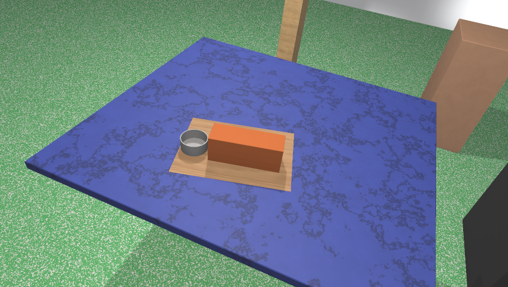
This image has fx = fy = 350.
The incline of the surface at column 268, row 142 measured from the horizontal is 0 deg.
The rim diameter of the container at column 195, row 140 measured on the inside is 3.1 inches.
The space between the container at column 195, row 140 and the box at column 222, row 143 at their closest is 0.4 inches.
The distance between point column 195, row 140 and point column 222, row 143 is 5.6 inches.
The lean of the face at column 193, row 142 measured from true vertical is 90 deg.
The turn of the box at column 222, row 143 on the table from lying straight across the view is 9 deg.
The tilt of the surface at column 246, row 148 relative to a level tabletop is 89 deg.
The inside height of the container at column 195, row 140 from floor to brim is 1.3 inches.
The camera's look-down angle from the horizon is 40 deg.
